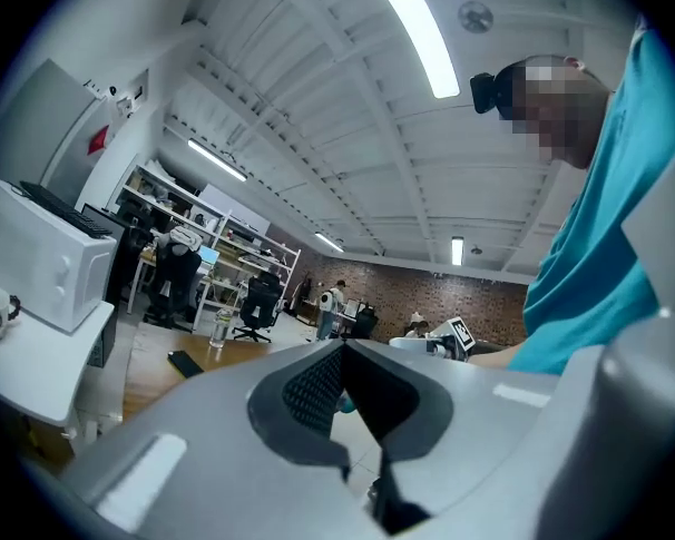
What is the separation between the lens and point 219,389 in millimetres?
52

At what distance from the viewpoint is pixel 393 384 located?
6.7 centimetres

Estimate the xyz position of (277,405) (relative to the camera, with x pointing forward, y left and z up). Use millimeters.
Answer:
(49, 21, -48)

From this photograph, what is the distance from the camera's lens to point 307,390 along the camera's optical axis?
0.072m

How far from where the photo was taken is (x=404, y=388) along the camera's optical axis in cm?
6.1

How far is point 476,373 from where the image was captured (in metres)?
0.055

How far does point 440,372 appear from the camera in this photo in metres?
0.062

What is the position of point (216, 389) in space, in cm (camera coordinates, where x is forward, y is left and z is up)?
(5.2, 4.9, -4.8)

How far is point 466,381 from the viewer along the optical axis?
0.173 feet

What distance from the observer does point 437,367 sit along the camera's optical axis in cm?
6.6

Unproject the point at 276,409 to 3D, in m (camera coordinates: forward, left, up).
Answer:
(0.047, 0.021, -0.048)

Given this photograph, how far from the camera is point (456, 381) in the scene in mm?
54
